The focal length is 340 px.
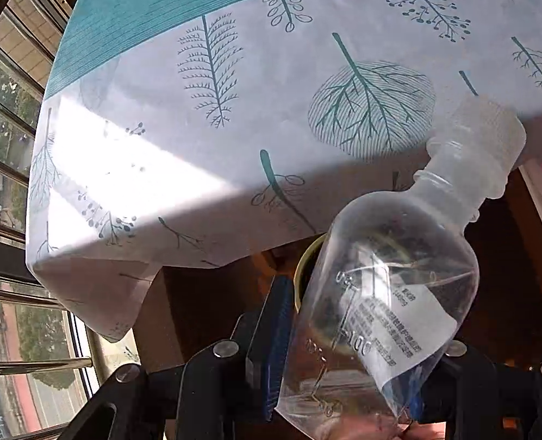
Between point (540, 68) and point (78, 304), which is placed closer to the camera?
point (540, 68)

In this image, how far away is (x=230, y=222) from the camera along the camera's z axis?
0.253 metres

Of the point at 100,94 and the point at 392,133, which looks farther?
the point at 100,94

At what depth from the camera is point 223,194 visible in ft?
0.758

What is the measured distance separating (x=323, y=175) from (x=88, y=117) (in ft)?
0.770

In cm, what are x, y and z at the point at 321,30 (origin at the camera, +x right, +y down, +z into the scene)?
(3.7, -16.2, 25.2)

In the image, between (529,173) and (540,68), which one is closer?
(540,68)

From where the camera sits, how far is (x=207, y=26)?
0.916 ft

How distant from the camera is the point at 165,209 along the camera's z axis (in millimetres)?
237

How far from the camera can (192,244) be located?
0.272 meters

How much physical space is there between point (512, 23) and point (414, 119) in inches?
6.99

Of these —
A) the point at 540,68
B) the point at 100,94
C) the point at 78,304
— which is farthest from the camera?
the point at 78,304

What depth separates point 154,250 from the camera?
0.892 feet

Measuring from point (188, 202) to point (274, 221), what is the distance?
0.227 feet

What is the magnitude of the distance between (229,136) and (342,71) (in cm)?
10.0

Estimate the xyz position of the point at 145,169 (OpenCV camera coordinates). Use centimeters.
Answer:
(-10.0, -3.8, 25.0)

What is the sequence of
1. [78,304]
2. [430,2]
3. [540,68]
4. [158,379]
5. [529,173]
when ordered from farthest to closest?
[529,173]
[78,304]
[430,2]
[540,68]
[158,379]

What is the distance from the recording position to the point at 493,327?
69.4cm

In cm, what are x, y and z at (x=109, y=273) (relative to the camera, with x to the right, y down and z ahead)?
(-17.7, 5.8, 33.0)

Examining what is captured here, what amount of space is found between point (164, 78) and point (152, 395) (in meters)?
0.269

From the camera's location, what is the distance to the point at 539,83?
7.98 inches

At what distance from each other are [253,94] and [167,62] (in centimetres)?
10.2

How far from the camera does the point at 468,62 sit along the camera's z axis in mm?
220
